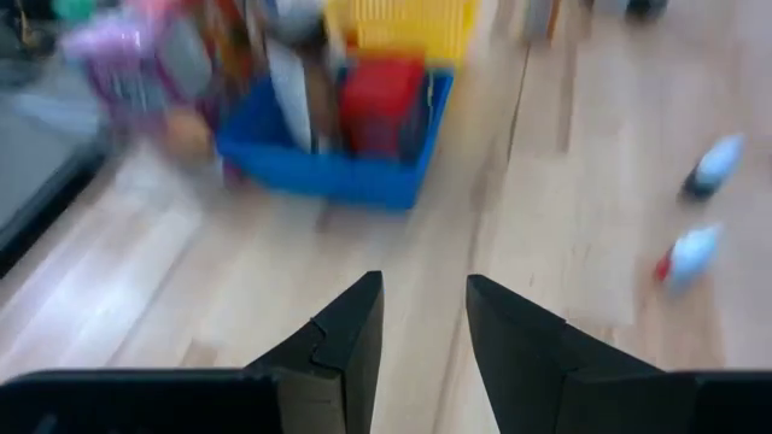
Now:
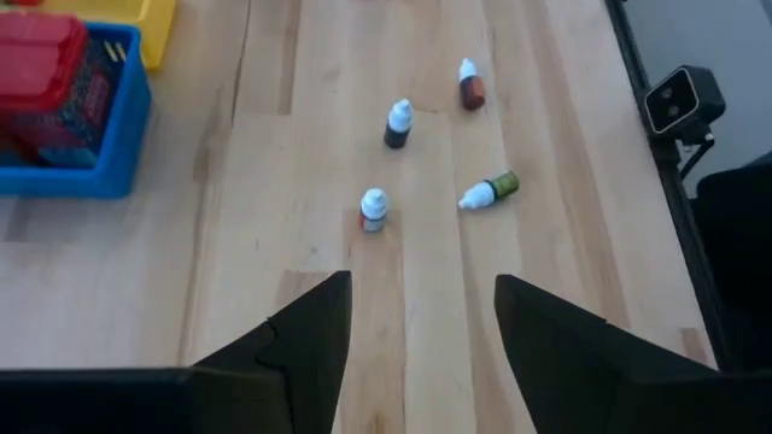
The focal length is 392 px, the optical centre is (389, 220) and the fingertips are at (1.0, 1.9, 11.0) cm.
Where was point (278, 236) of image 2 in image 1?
[556, 273]
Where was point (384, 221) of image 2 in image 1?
[696, 274]
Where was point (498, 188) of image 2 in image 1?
out of view
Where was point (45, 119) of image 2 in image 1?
[386, 127]
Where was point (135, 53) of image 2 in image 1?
[450, 91]
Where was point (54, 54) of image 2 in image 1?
[405, 82]
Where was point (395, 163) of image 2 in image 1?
[695, 216]
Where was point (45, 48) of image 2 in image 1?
[397, 80]
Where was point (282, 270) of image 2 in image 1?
[565, 308]
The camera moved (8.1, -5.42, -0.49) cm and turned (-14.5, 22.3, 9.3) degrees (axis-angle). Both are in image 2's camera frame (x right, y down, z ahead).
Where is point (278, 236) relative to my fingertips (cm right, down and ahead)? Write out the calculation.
In image 1: (556, 273)
Lens distortion: small
Without the rotation = (556, 273) rotated by (14.5, -22.3, -9.3) degrees = (392, 158)
Disparity in x = 392 - 278 = 114 px
Pixels from centre = 392 - 389 = 3 px
Depth = (focal length × move right - pixels from centre × move ahead) / disparity = (392 × 8.1 - 3 × (-0.49)) / 114 = (3175.2 - (-1.47)) / 114 = 3176.67 / 114 = 27.9 cm
Right of the camera = (x - centre x) × depth / focal length = (278 - 389) × 27.9 / 392 = -7.9 cm
Down from the camera = (y - centre y) × depth / focal length = (236 - 220) × 27.9 / 392 = 1.1 cm
From the fingertips = (right, down, depth) - fingertips = (-7.9, 1.1, 27.9) - (1.0, 1.9, 11.0) = (-8.9, -0.8, 16.9) cm
Between the fingers? no
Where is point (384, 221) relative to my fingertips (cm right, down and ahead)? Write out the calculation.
In image 1: (696, 274)
Lens distortion: small
Without the rotation = (696, 274) rotated by (14.5, -22.3, -9.3) degrees = (498, 142)
Disparity in x = 498 - 384 = 114 px
Pixels from centre = 498 - 389 = 109 px
Depth = (focal length × move right - pixels from centre × move ahead) / disparity = (392 × 8.1 - 109 × (-0.49)) / 114 = (3175.2 - (-53.41)) / 114 = 3228.61 / 114 = 28.3 cm
Right of the camera = (x - centre x) × depth / focal length = (384 - 389) × 28.3 / 392 = -0.4 cm
Down from the camera = (y - centre y) × depth / focal length = (221 - 220) × 28.3 / 392 = 0.1 cm
From the fingertips = (right, down, depth) - fingertips = (-0.4, 0.1, 28.3) - (1.0, 1.9, 11.0) = (-1.4, -1.8, 17.3) cm
Between the fingers? no
